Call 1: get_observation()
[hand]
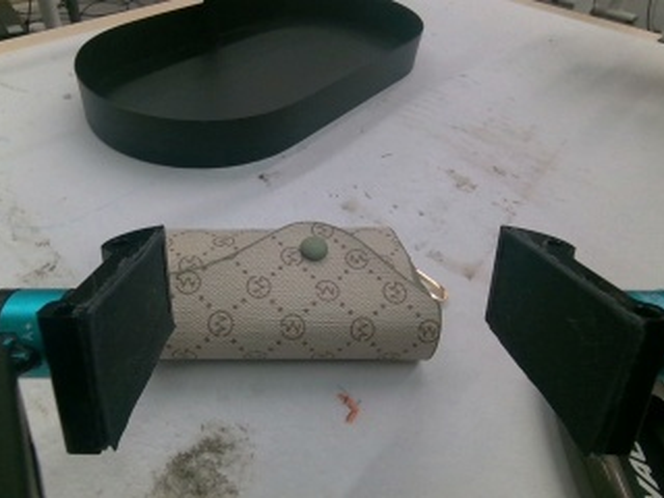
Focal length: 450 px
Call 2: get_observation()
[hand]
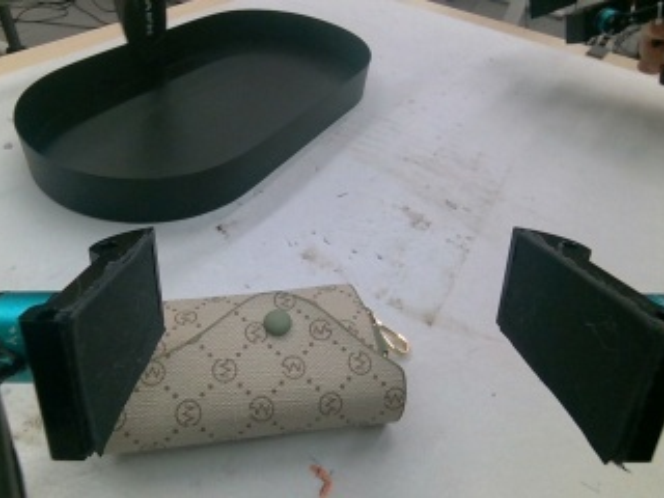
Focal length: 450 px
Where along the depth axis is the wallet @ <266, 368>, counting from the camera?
15.8cm.

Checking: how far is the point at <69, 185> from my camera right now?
22.3cm.

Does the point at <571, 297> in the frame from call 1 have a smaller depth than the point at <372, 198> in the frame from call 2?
Yes.

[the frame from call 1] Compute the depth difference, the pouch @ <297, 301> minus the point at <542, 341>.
6.7cm.

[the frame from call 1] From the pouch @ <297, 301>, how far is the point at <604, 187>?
23.6cm.

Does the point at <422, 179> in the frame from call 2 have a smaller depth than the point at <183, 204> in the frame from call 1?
No.

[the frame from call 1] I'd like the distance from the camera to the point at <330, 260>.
16.9cm.

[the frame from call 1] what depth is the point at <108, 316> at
7.0cm.

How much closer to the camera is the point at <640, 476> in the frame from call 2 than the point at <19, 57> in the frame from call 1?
13.2cm.

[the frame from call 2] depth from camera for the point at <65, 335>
6.2cm.

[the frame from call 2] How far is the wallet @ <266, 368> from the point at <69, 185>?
15.2cm.

